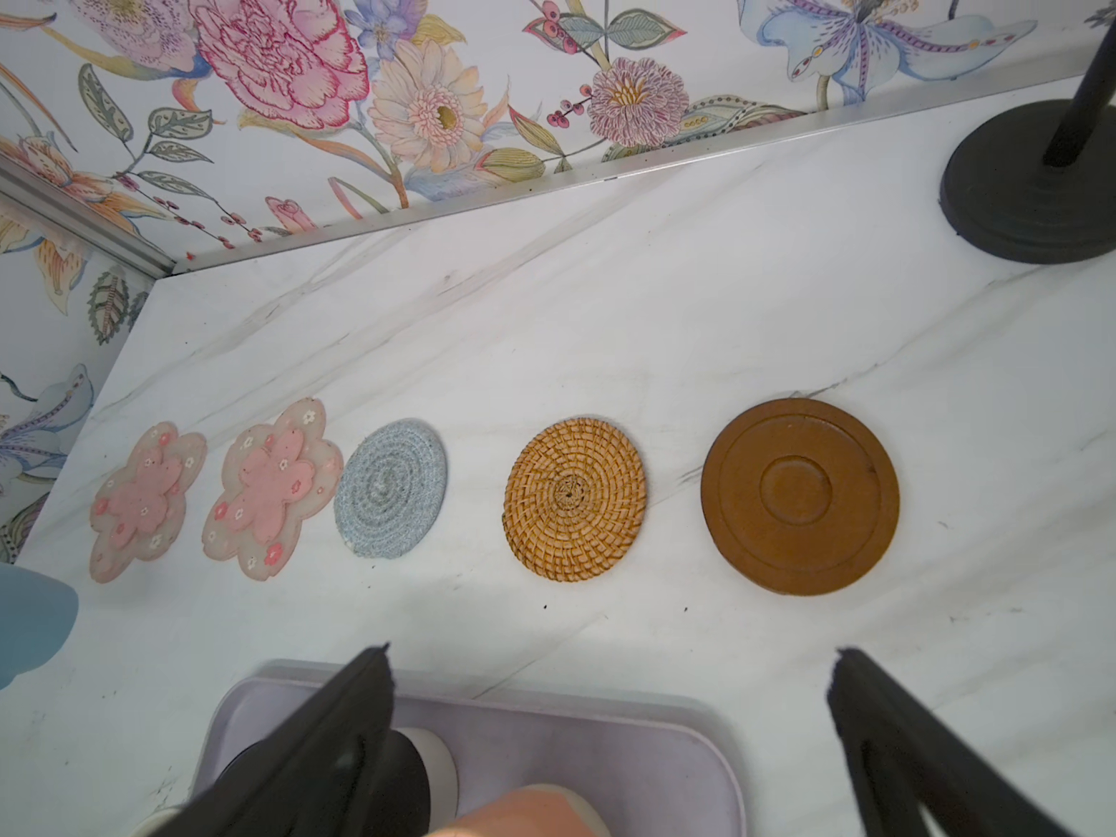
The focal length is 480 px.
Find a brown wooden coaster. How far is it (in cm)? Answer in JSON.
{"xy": [800, 485], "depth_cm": 28.5}
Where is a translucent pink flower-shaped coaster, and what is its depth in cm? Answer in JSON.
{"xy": [280, 472], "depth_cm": 43.9}
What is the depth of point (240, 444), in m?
0.472
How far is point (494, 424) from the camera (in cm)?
38.3
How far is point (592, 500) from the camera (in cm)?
32.5
